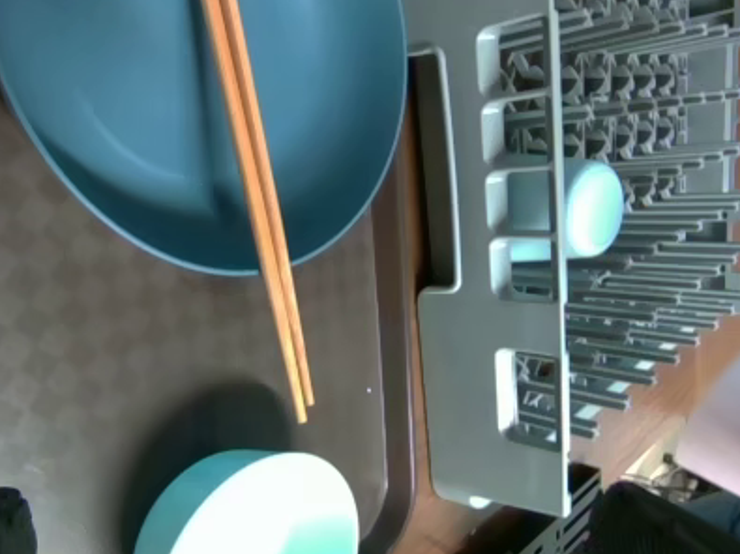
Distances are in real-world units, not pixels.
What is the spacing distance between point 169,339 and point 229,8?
0.494 feet

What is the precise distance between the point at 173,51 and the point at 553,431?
30.6 centimetres

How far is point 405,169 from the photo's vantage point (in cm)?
39.7

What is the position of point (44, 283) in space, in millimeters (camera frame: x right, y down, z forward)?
(-133, 2, 237)

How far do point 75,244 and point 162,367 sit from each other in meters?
0.071

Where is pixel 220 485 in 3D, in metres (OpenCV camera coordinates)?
(-0.065, 0.091, 0.256)

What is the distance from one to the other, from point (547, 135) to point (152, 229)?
21.7 cm

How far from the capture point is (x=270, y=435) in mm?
331

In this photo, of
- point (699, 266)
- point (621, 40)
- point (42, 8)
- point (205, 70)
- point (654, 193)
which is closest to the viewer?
point (42, 8)

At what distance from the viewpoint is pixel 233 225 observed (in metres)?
0.290

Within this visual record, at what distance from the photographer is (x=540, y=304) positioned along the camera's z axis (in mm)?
368

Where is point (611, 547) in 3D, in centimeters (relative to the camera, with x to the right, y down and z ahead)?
(3.4, 3.8, 8.7)

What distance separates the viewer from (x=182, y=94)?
10.96 inches

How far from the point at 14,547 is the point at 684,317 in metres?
0.655

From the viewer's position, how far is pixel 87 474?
25.5 cm

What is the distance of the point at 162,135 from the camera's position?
0.272 metres

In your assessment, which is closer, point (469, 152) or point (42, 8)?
point (42, 8)

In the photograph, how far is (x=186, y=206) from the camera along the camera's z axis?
28.1cm

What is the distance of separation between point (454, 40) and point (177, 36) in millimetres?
166

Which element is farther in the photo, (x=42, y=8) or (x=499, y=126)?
(x=499, y=126)

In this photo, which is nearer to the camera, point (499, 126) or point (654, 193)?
point (499, 126)

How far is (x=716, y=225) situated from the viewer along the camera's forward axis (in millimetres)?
722

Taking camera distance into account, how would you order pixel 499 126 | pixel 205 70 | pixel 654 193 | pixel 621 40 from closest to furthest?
pixel 205 70
pixel 499 126
pixel 621 40
pixel 654 193
